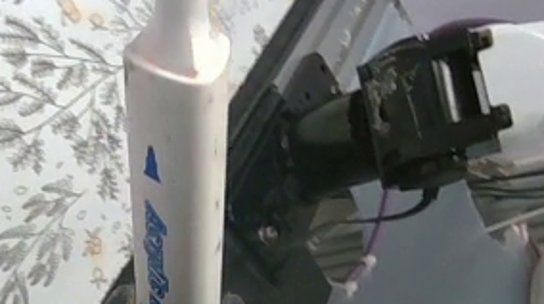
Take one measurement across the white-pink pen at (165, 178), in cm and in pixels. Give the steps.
Actual size ~ 1.2 cm
Edges: (131, 178), (225, 180)
Size in pixels = sqrt((225 - 131)**2 + (180 - 178)**2) = 94 px
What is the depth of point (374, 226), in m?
0.60
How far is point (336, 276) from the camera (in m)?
0.54
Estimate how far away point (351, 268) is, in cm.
56.0
